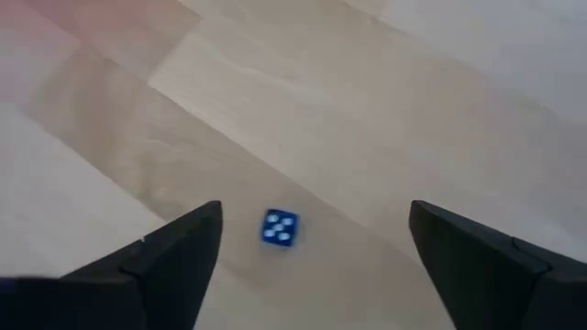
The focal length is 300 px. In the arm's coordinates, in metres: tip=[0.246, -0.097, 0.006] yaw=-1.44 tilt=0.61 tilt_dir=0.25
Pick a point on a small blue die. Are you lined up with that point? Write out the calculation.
Small blue die: at (280, 227)
Where the gripper would land if lowered vertically: (319, 219)
Error right in the picture: about -0.017 m
Error up in the picture: about -0.004 m
Picture right, in the arm's axes = (cos(yaw), sin(yaw)) = (cos(-1.44), sin(-1.44)) = (0.130, -0.991)
Picture up, in the arm's axes = (-sin(yaw), cos(yaw)) = (0.991, 0.130)
Move = error right * picture right + error up * picture up = -0.017 * (0.130, -0.991) + (-0.004) * (0.991, 0.130) = (-0.006, 0.016) m
New position = tip + move = (0.246, -0.097) + (-0.006, 0.016) = (0.240, -0.081) m
Distance to move = sqrt((-0.006)^2 + 0.016^2) = 0.017 m
Lined up (within 0.02 m)? 0.017 < 0.02, so yes
